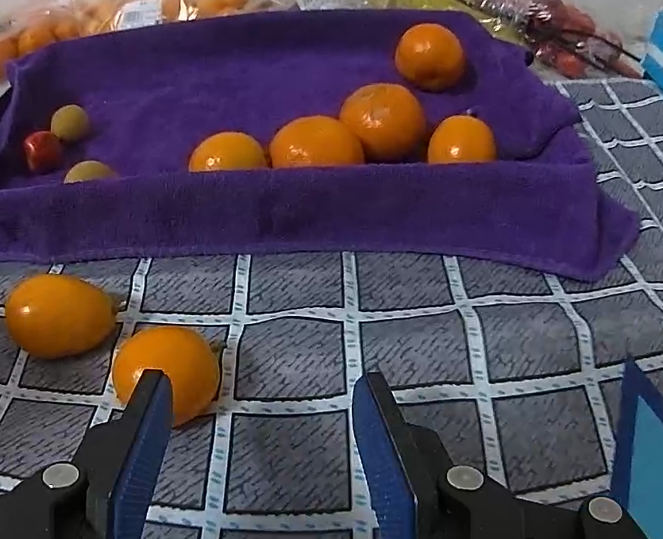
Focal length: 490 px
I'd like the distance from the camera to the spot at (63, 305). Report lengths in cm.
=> ~15.2cm
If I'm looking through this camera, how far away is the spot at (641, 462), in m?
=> ~0.130m
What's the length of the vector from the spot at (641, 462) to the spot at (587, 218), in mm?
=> ~98mm
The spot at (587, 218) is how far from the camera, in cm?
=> ~18.1cm
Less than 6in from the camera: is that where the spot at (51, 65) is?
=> No
